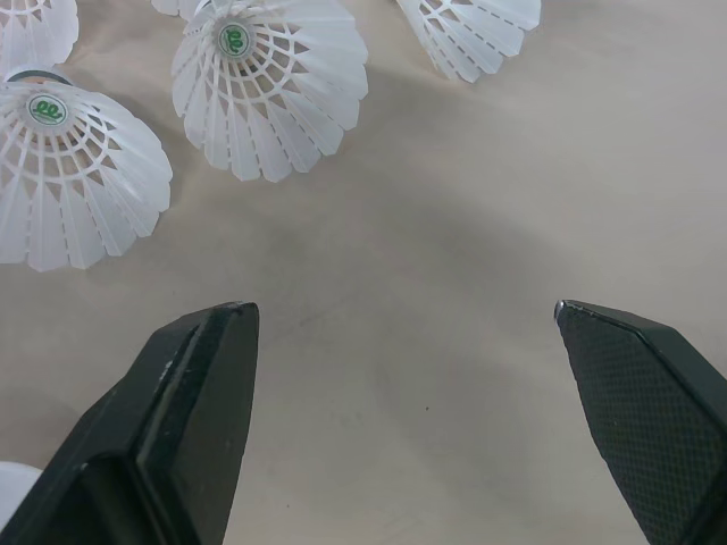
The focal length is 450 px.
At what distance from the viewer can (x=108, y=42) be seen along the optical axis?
184mm

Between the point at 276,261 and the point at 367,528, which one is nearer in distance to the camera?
the point at 367,528

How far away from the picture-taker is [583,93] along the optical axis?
0.163 m

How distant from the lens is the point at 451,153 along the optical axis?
0.509ft

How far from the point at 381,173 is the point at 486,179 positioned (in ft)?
0.117

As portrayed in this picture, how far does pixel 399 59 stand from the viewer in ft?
0.564

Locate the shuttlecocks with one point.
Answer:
[268, 91]

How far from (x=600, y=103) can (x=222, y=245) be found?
14.3 cm

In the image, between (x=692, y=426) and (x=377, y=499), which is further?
(x=377, y=499)

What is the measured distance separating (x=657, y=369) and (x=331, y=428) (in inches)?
2.97

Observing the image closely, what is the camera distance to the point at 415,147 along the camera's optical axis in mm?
157

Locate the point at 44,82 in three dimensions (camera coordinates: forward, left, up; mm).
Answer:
(164, 120, 71)

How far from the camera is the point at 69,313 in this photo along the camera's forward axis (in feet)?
0.450

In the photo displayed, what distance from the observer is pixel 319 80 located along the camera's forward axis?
0.167m

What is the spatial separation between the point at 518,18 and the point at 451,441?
0.158m

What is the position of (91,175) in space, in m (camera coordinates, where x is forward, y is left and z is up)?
(0.157, 0.098, 0.035)

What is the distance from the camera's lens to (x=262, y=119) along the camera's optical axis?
0.161 meters
